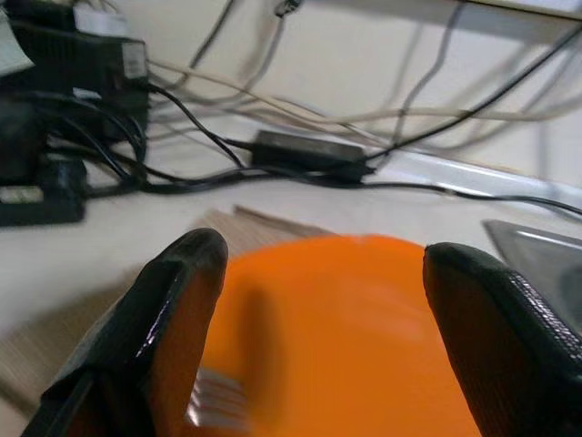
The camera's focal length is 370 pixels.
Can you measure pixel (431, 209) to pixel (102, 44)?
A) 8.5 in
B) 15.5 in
B)
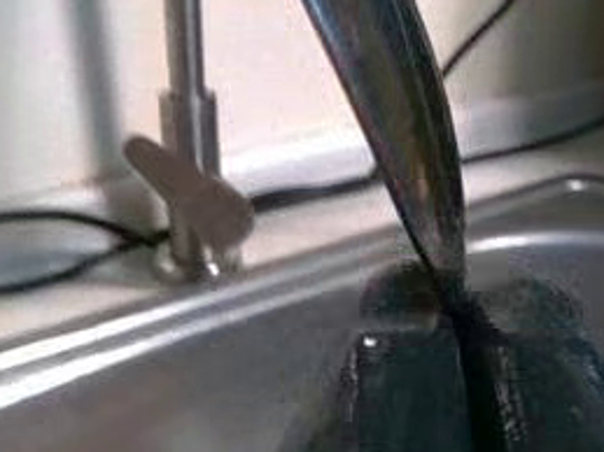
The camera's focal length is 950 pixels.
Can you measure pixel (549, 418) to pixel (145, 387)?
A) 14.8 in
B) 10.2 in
A)
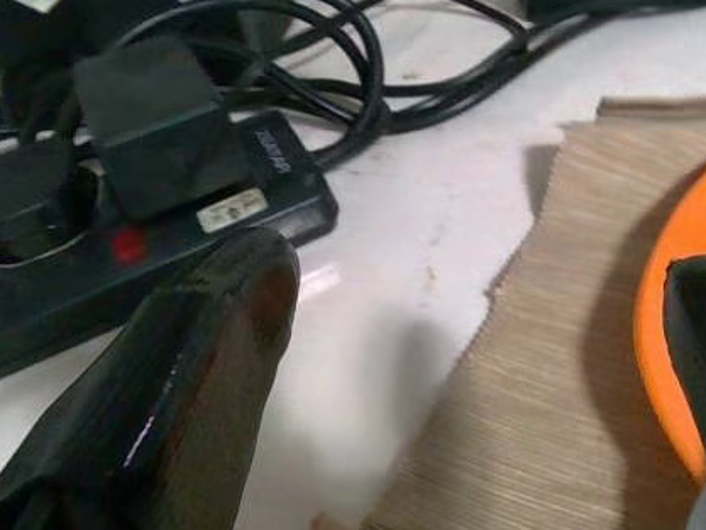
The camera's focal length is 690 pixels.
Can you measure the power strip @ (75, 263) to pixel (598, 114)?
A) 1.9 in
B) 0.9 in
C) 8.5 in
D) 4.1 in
C)
